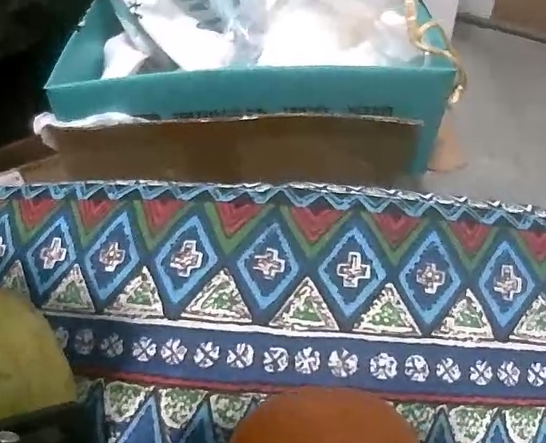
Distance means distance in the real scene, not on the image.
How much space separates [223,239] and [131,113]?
0.776 ft

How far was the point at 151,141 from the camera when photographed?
42.9cm

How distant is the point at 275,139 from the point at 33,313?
0.301m

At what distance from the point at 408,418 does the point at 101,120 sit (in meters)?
0.345

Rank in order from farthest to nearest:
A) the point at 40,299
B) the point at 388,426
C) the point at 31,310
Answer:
1. the point at 40,299
2. the point at 31,310
3. the point at 388,426

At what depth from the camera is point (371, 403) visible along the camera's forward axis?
9.7cm

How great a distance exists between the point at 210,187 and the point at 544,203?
78.3cm

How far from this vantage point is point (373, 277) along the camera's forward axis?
8.31 inches

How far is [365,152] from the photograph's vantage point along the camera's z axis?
0.448 meters

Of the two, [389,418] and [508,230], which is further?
[508,230]

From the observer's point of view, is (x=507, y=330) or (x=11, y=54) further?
(x=11, y=54)

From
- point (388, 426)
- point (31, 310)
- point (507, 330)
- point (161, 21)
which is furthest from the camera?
point (161, 21)

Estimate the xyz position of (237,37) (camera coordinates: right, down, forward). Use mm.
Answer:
(-35, -174, 441)

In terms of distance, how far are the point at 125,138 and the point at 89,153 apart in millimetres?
41

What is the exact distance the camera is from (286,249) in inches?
8.64

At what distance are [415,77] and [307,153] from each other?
119 mm

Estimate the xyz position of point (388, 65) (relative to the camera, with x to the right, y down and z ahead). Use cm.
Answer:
(9.5, -13.9, 40.7)

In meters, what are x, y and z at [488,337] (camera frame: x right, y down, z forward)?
(0.094, 0.048, 0.195)

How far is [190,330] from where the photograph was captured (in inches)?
8.01

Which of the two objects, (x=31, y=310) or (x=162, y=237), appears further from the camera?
(x=162, y=237)

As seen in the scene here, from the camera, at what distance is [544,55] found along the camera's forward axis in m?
1.296

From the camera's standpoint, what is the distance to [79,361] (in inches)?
7.80

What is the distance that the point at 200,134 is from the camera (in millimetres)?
427
